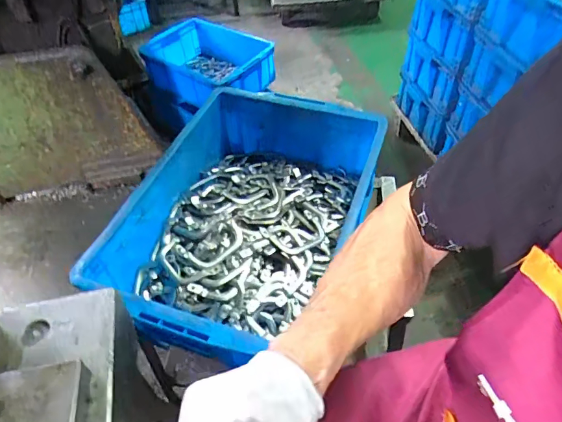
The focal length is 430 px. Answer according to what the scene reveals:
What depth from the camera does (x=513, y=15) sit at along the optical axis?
0.97 metres

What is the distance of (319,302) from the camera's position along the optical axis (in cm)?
34.9

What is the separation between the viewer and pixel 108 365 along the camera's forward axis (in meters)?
0.42

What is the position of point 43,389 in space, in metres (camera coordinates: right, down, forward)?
(-0.209, 0.157, 0.377)

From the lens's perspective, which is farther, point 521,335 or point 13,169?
point 13,169

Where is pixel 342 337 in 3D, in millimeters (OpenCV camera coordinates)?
(47, 97, 328)

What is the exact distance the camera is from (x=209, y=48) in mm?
1866

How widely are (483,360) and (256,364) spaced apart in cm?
17.5

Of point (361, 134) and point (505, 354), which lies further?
point (361, 134)

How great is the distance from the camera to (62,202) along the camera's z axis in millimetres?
1662

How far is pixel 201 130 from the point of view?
0.83 m

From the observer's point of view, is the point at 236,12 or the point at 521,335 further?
the point at 236,12

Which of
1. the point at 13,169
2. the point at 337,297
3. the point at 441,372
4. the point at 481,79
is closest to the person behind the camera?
the point at 337,297

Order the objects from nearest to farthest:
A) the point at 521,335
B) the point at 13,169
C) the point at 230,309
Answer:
the point at 521,335
the point at 230,309
the point at 13,169

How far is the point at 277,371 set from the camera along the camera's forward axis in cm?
29.8

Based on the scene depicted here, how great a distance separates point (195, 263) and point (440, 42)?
3.325 feet

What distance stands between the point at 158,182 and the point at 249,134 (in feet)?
0.82

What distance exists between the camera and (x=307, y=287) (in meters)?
0.69

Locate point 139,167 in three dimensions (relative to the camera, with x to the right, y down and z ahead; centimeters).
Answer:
(-57.2, -17.7, 172.9)

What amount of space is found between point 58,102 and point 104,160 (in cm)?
28.3

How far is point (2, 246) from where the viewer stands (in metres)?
1.54

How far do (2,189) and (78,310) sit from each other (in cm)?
147.3

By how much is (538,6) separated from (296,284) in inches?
29.89
